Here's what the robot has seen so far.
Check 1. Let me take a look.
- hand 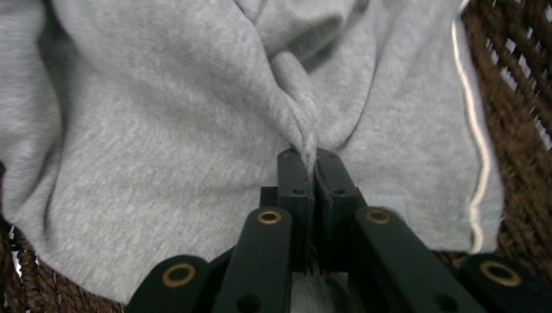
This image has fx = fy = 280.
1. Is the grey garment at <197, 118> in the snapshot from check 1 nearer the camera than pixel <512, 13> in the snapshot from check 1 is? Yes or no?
Yes
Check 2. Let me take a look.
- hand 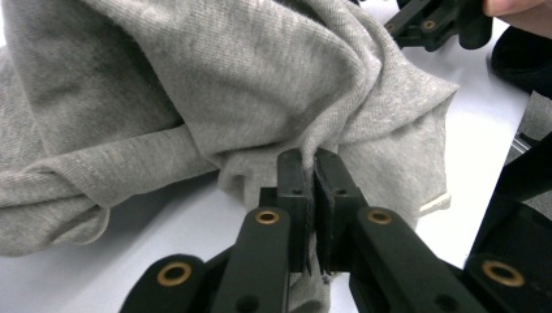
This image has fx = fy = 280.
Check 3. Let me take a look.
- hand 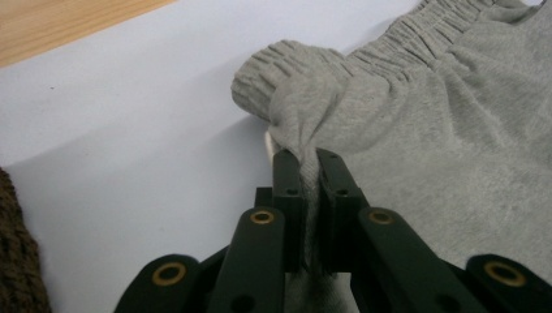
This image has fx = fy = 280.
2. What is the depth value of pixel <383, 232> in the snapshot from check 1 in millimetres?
64 millimeters
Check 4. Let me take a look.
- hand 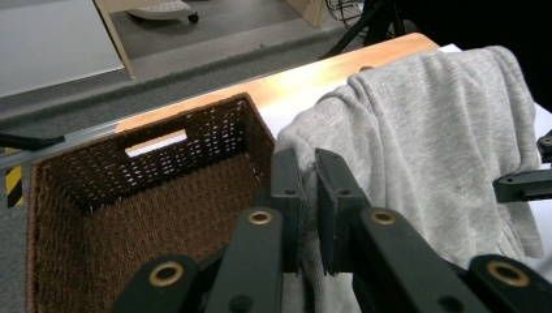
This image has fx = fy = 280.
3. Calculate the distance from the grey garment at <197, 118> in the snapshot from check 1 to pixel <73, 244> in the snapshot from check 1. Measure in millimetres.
64 millimeters
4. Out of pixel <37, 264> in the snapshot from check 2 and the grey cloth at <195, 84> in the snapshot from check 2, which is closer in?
The grey cloth at <195, 84> in the snapshot from check 2
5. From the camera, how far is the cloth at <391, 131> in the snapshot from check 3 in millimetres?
184 millimeters
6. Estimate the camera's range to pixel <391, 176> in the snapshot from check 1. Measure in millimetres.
107 millimeters
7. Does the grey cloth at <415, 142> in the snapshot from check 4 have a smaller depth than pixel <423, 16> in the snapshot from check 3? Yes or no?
Yes
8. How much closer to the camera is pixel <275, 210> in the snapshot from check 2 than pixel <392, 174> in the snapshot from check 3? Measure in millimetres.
101 millimeters
